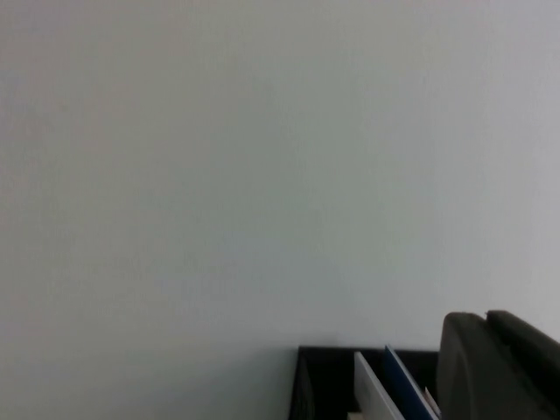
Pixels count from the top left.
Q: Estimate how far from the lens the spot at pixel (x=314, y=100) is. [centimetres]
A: 51.8 cm.
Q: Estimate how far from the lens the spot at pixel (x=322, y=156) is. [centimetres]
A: 52.6 cm.
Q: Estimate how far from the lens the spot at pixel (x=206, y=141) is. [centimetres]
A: 51.1 cm.
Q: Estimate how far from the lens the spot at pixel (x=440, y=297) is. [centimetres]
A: 56.4 cm.
